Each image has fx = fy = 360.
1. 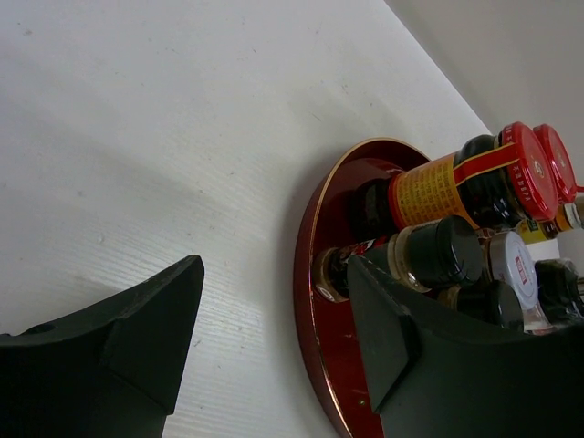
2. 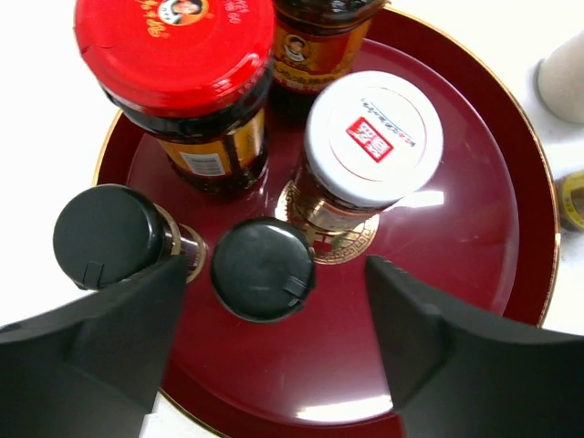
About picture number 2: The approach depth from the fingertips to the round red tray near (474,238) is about 7.1 cm.
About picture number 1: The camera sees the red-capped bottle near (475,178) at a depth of 22.1 cm.
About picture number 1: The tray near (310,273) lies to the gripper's right.
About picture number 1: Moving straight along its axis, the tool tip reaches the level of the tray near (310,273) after 3.8 cm.
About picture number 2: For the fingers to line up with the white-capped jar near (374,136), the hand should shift 4.4 cm to the right.
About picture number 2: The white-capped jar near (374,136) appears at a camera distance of 15.7 cm.
